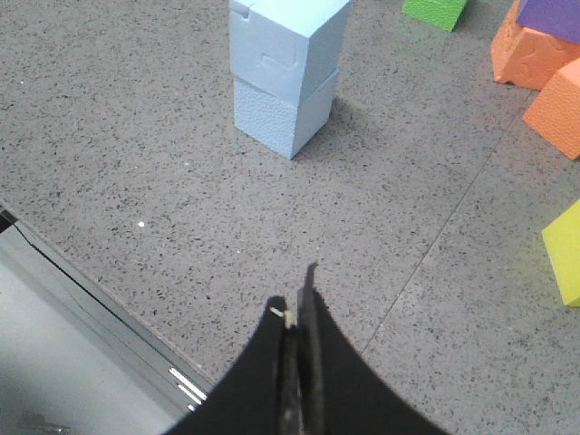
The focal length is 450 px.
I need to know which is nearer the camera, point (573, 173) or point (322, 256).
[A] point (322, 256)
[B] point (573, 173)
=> [A] point (322, 256)
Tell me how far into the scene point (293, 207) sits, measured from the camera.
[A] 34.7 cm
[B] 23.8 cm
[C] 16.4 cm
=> [A] 34.7 cm
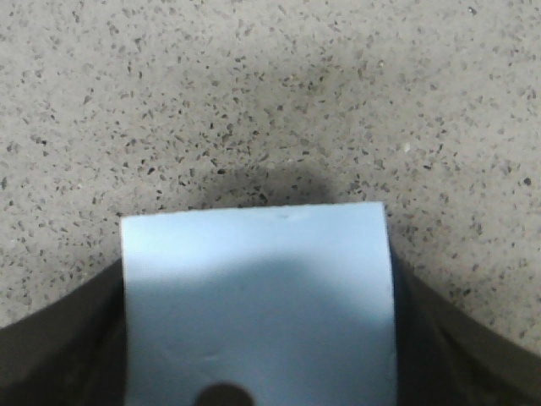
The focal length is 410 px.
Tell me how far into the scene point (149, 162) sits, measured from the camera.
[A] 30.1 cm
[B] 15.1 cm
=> [B] 15.1 cm
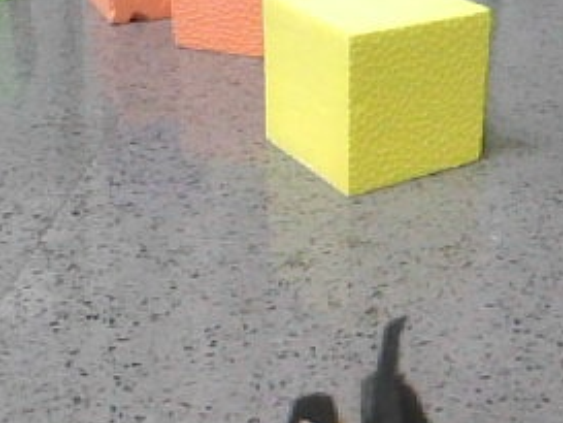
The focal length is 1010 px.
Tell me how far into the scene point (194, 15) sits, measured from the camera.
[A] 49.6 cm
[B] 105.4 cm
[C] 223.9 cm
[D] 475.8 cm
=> [A] 49.6 cm
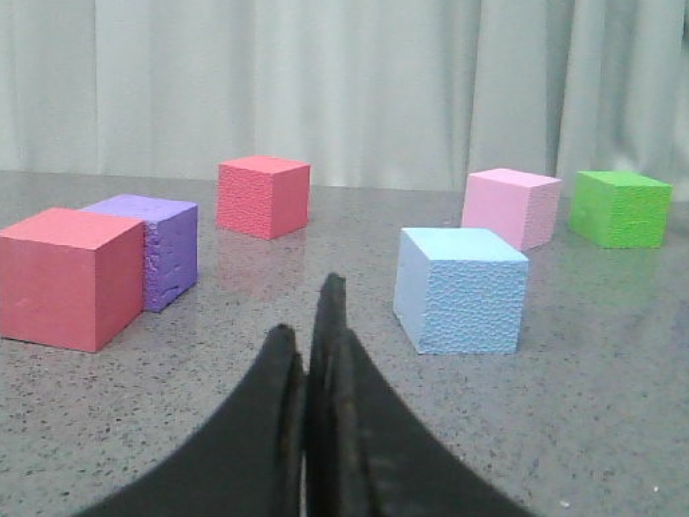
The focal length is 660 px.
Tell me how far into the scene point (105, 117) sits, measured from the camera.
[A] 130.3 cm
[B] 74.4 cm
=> [B] 74.4 cm
